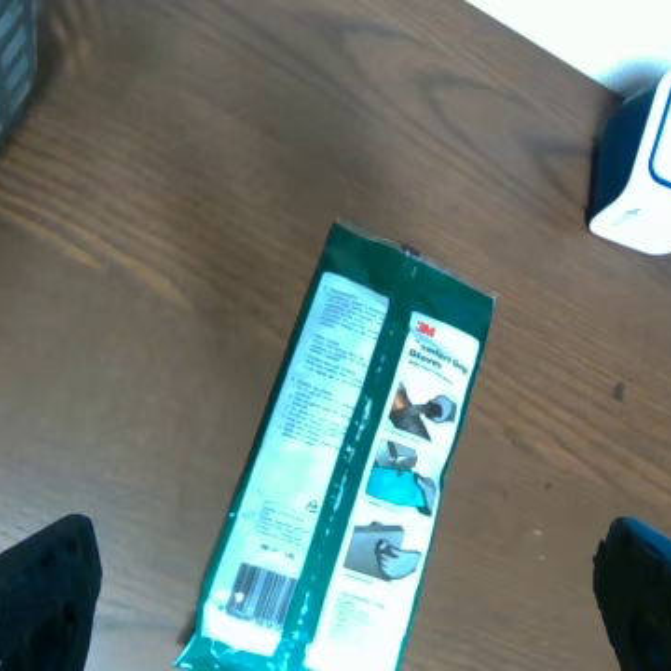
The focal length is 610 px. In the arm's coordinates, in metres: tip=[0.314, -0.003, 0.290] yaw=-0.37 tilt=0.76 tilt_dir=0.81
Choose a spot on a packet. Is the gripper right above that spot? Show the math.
Packet: at (312, 586)
Where the gripper would land: (173, 496)
Error right in the picture ≈ 0.085 m
Error up in the picture ≈ -0.053 m
Picture right, in the arm's axes = (cos(yaw), sin(yaw)) = (cos(-0.37), sin(-0.37)) = (0.932, -0.362)
Picture up, in the arm's axes = (-sin(yaw), cos(yaw)) = (0.362, 0.932)
Move = error right × picture right + error up × picture up = 0.085 × (0.932, -0.362) + (-0.053) × (0.362, 0.932) = (0.060, -0.080) m
Goal = tip + move = (0.314, -0.003) + (0.060, -0.080) = (0.374, -0.083) m
Distance to move = √(0.060² + (-0.080)²) = 0.100 m
Lined up (within 0.02 m)? 0.100 ≥ 0.02, so no
